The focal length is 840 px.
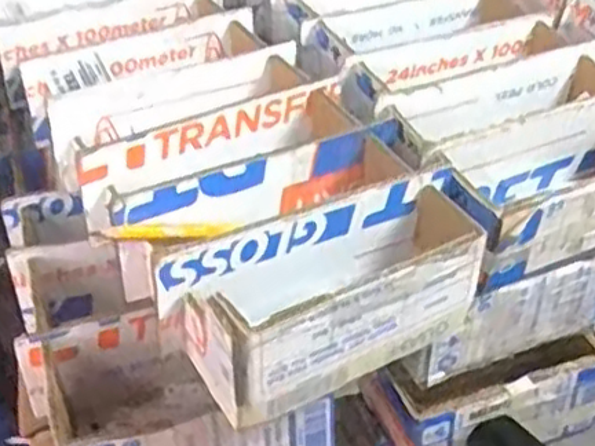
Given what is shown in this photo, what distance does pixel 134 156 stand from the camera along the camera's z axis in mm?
529

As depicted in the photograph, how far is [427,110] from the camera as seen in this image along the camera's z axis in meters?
0.568

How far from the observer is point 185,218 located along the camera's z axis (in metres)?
0.496

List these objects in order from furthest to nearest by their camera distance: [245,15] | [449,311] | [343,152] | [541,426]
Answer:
1. [245,15]
2. [541,426]
3. [343,152]
4. [449,311]

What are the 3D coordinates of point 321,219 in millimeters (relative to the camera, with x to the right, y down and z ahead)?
(13, -2, 466)

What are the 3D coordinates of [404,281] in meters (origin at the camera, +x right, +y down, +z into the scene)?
(0.056, 0.030, 0.433)

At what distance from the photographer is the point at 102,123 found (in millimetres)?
575

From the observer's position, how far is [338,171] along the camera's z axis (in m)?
0.533

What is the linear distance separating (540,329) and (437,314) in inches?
5.87

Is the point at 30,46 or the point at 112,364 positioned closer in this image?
the point at 112,364

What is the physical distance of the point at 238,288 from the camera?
0.470 metres

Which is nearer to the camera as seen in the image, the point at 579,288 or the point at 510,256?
the point at 510,256

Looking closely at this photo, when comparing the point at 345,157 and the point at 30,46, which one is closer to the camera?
the point at 345,157

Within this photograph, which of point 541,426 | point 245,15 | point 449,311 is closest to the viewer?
point 449,311

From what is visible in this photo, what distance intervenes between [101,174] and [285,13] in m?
0.257

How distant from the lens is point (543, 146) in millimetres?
564

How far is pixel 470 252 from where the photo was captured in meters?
0.451

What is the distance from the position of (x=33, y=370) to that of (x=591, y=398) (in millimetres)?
389

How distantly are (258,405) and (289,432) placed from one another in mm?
68

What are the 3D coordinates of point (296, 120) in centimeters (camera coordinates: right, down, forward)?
(0.0, -7.1, 58.3)

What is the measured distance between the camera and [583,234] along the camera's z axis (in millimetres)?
527

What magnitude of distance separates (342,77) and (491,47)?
0.428 ft

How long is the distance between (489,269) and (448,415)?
0.123 meters
